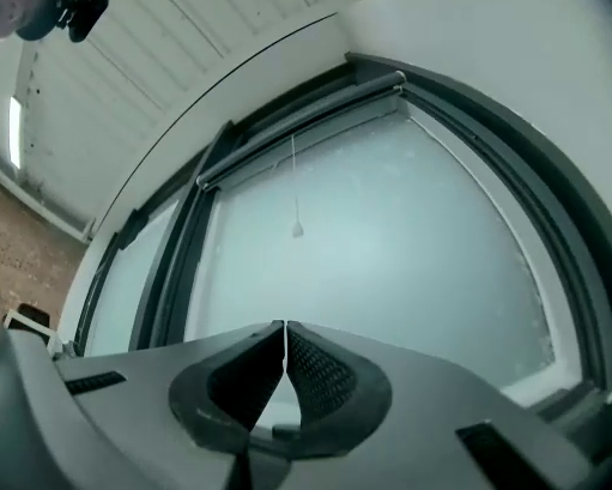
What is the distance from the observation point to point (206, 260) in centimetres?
52.7

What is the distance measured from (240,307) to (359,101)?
25.82 inches

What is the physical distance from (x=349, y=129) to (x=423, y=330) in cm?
57.4

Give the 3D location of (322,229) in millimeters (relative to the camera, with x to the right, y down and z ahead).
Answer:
(37, -33, 390)

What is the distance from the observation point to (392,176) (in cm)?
37.2

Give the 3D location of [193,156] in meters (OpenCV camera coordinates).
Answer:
(-0.960, -0.764, 1.270)

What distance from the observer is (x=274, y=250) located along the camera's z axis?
42.1cm

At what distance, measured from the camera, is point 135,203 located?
62.64 inches

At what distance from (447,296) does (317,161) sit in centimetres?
46.5

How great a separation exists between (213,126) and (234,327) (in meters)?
1.424

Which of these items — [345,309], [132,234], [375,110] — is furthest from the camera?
[132,234]

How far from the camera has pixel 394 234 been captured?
316mm

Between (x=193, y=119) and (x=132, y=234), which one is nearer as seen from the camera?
(x=193, y=119)

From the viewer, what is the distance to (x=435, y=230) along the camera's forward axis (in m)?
0.284

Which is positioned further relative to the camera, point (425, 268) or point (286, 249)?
point (286, 249)

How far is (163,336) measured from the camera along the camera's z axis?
0.366 meters

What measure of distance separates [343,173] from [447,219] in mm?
265

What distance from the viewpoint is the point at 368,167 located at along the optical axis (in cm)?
41.4

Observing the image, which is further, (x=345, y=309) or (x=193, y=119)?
(x=193, y=119)

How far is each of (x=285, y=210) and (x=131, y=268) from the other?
1281mm

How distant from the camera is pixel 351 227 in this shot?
363 mm

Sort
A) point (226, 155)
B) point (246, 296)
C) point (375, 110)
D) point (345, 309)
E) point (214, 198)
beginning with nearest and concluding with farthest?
point (345, 309)
point (246, 296)
point (375, 110)
point (214, 198)
point (226, 155)

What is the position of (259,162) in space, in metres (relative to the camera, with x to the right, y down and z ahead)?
(-0.165, -0.300, 0.600)
